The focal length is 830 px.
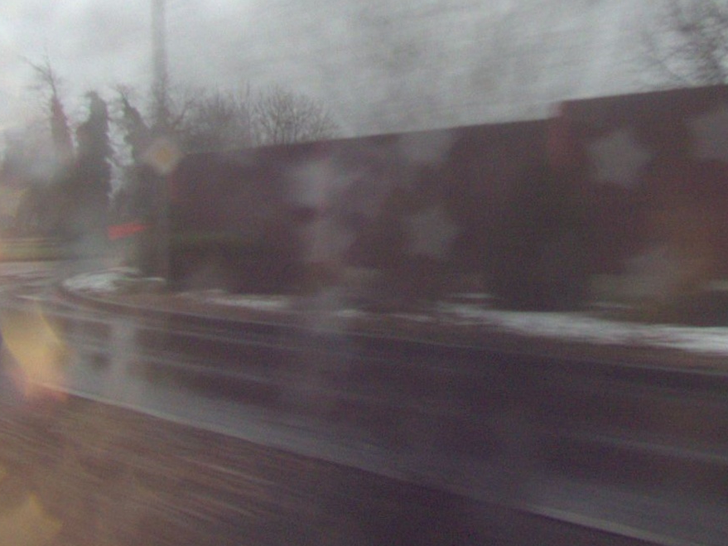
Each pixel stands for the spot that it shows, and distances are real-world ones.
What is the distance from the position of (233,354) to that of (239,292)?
1444 mm

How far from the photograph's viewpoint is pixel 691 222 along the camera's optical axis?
90.8 inches

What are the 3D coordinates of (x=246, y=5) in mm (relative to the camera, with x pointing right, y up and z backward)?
(-363, 805, -2511)

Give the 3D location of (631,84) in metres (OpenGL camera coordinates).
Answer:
(0.76, 0.52, -2.29)

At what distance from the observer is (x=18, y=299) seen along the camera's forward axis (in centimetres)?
1779

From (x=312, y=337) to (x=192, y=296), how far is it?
16.2ft

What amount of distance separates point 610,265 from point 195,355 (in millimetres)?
13789

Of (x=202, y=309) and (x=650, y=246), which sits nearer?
(x=650, y=246)

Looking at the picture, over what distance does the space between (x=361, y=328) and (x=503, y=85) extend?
8.32m

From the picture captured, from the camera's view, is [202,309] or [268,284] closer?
[202,309]

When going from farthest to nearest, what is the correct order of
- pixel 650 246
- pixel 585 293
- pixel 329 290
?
pixel 329 290 → pixel 585 293 → pixel 650 246

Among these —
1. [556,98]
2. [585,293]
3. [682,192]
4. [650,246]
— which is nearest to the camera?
[556,98]

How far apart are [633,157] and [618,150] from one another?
0.08 meters

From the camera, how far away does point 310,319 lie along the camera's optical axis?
1159cm

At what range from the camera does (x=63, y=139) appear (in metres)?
72.3

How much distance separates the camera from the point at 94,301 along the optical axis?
15.5 m

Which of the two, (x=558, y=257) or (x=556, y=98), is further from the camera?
(x=558, y=257)

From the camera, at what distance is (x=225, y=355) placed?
15887 mm

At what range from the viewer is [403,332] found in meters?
10.0

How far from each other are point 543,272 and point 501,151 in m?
0.50

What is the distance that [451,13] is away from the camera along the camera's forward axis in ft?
8.21

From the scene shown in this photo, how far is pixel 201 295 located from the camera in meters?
14.9

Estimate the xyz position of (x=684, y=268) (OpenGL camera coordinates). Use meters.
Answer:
(0.86, 0.01, -2.22)
